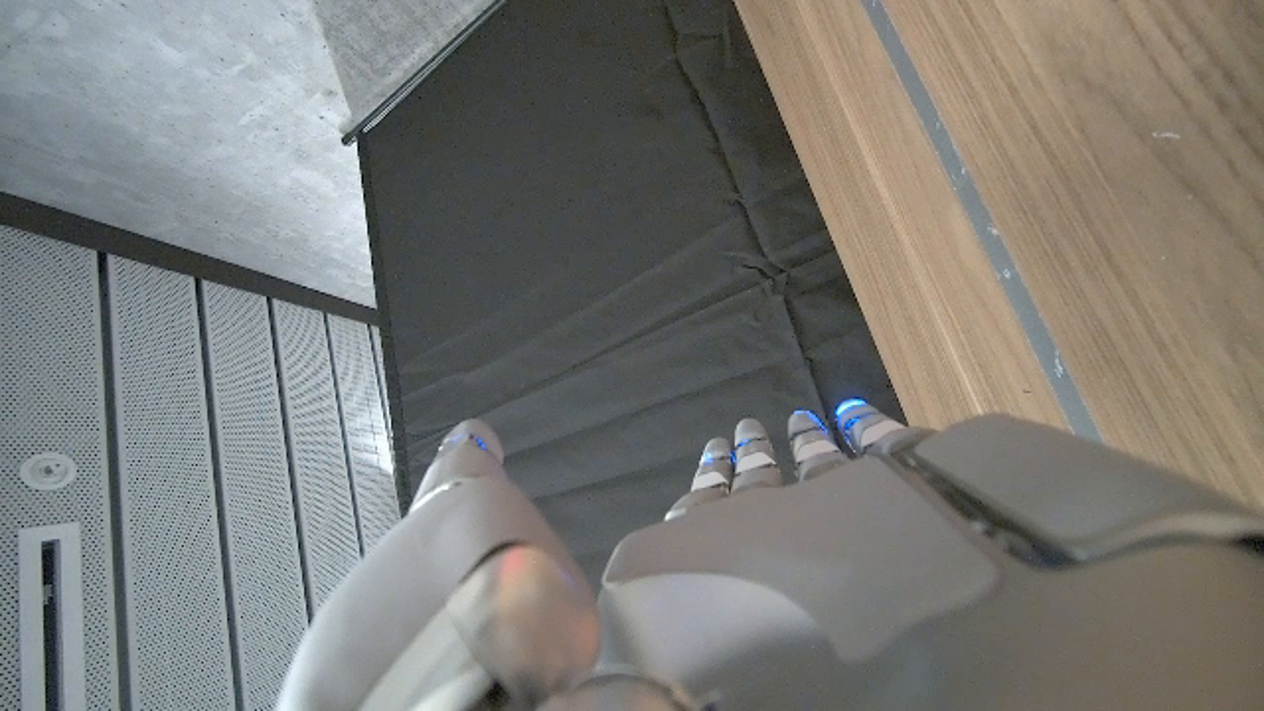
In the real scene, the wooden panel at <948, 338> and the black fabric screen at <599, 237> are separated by 552 millimetres, point to point.
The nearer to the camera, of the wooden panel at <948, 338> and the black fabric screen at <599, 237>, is the wooden panel.
